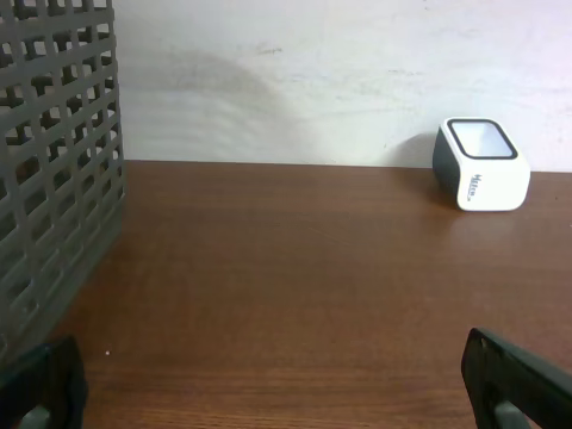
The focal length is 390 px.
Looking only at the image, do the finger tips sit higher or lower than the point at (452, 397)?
In the image, the finger tips appear higher than the point at (452, 397).

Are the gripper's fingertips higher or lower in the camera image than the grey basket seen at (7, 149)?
In the camera image, the gripper's fingertips appear lower than the grey basket seen at (7, 149).

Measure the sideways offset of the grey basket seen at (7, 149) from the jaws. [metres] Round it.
0.16 metres left, roughly.

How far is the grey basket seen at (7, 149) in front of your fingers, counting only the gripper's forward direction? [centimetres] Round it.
Close to 15 centimetres.

